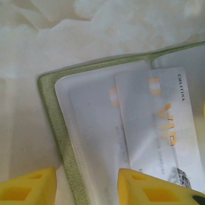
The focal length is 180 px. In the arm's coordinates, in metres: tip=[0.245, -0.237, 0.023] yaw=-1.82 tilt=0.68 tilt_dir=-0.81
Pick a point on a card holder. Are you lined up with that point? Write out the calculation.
Card holder: pixel (48, 103)
Going straight down, the gripper lands at: (82, 174)
Error right in the image ≈ -0.019 m
Error up in the image ≈ 0.038 m
Image right, in the arm's axes = (cos(yaw), sin(yaw)) = (cos(-1.82), sin(-1.82)) = (-0.247, -0.969)
Image up, in the arm's axes = (-sin(yaw), cos(yaw)) = (0.969, -0.247)
Move = error right × image right + error up × image up = -0.019 × (-0.247, -0.969) + 0.038 × (0.969, -0.247) = (0.042, 0.009) m
New position = tip + move = (0.245, -0.237) + (0.042, 0.009) = (0.287, -0.228) m
Distance to move = √(0.042² + 0.009²) = 0.043 m
Lined up (within 0.02 m)? 0.043 ≥ 0.02, so no
